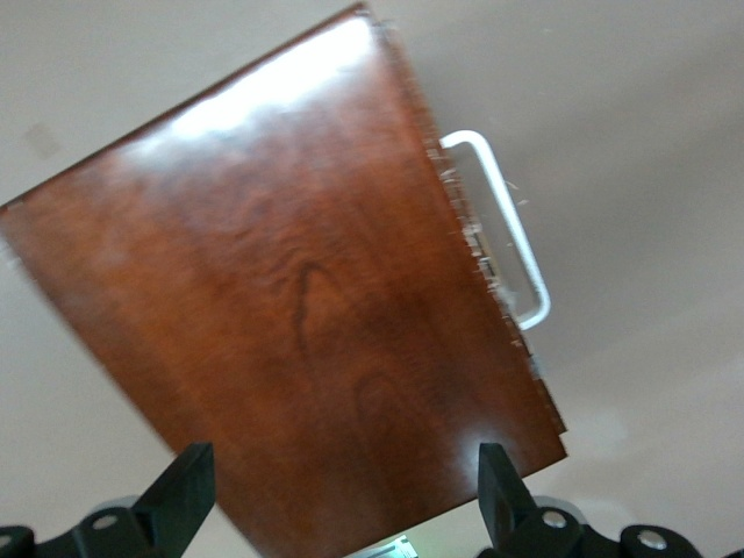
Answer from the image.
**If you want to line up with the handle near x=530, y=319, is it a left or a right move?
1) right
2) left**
1

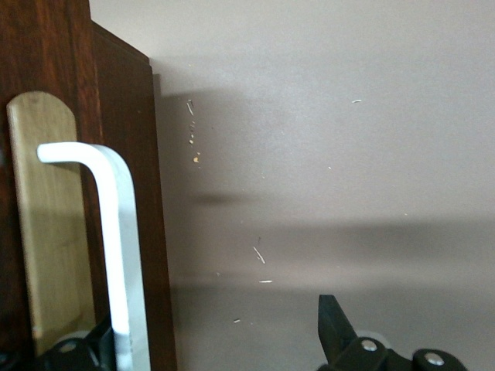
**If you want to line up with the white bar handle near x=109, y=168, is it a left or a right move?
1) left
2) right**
1

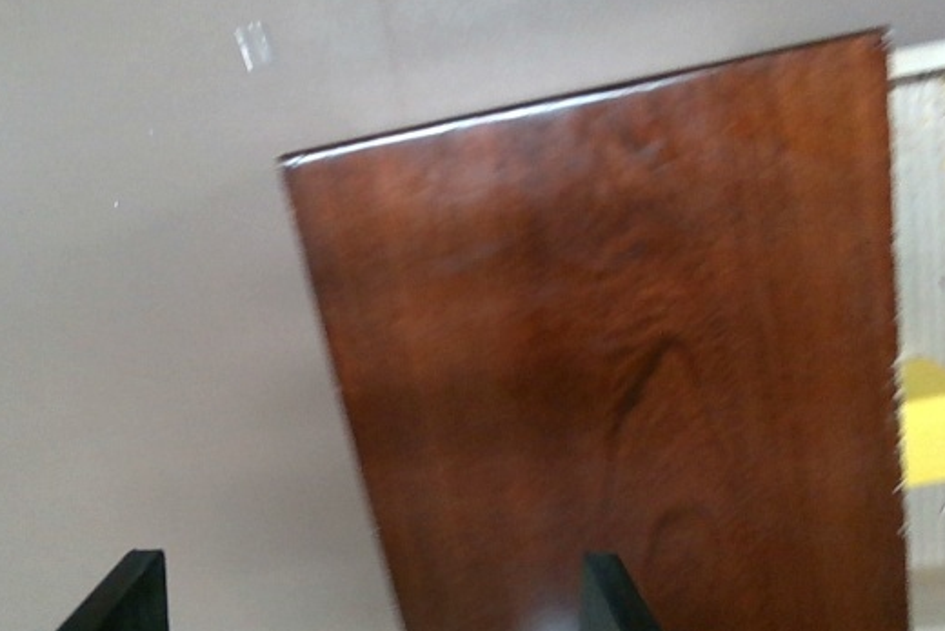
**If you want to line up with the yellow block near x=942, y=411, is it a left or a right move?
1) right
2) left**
1

